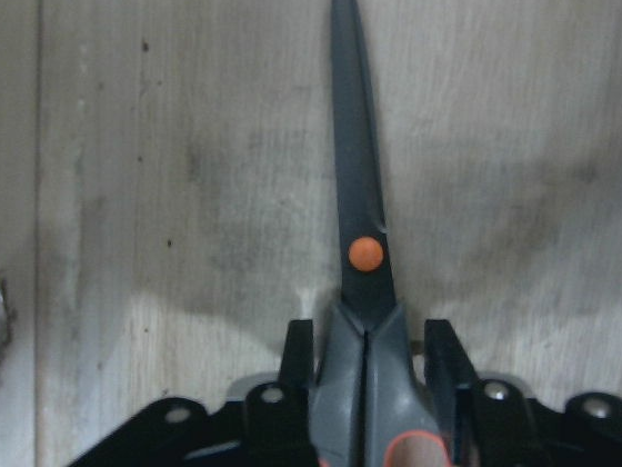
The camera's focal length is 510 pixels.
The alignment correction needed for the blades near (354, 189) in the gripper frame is 0.5cm left and 6.2cm up.
